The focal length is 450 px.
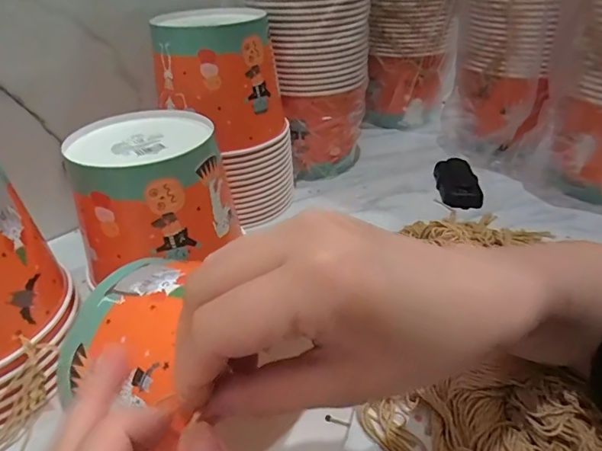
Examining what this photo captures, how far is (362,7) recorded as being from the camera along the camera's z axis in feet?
1.846

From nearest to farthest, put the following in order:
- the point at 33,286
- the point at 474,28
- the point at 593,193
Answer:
the point at 33,286 < the point at 593,193 < the point at 474,28

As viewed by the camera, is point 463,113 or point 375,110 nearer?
point 463,113

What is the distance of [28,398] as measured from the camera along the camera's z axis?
0.345 meters

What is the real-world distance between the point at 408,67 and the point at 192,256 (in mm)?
516

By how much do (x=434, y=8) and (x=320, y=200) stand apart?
1.187ft

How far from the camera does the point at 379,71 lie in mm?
753

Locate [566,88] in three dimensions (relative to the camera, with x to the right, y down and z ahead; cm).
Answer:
(32.0, -16.5, 53.9)

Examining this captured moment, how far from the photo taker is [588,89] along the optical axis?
515mm

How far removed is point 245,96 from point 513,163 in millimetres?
395

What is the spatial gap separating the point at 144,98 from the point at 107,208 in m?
0.271

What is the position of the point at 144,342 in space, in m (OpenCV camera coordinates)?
(-0.083, 0.062, 0.236)

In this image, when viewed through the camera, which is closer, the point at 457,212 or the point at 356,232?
the point at 356,232

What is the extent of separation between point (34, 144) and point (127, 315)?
35.9 centimetres

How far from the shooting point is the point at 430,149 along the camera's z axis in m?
0.745

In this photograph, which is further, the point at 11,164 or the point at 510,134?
the point at 510,134

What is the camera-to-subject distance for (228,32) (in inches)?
17.98

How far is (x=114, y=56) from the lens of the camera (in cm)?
54.0

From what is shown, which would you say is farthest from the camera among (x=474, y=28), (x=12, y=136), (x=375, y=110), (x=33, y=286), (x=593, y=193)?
(x=375, y=110)

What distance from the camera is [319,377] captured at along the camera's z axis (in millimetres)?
165

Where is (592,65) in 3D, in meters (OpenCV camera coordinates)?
(0.327, -0.179, 0.501)

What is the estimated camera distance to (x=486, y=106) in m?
0.644

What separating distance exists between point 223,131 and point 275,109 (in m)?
0.075
